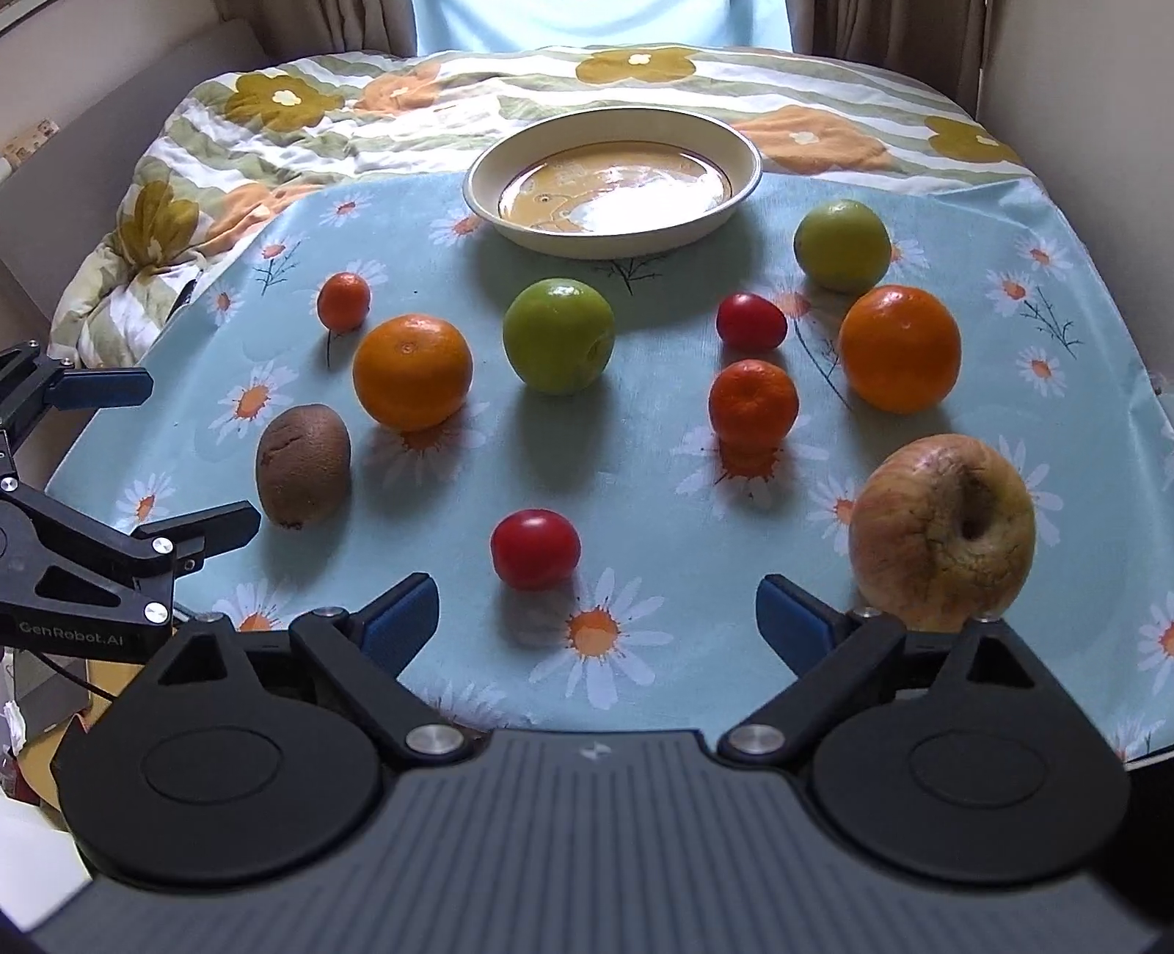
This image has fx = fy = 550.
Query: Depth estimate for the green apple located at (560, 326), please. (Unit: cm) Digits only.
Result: 23.1
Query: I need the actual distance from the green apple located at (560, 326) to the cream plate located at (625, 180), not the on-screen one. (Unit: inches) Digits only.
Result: 7.7
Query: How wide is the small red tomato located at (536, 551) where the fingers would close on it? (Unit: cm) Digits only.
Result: 3.4
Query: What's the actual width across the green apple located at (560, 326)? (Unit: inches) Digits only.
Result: 2.0
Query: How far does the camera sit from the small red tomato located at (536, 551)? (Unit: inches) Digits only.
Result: 7.7
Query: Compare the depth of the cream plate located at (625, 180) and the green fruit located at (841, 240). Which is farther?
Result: cream plate
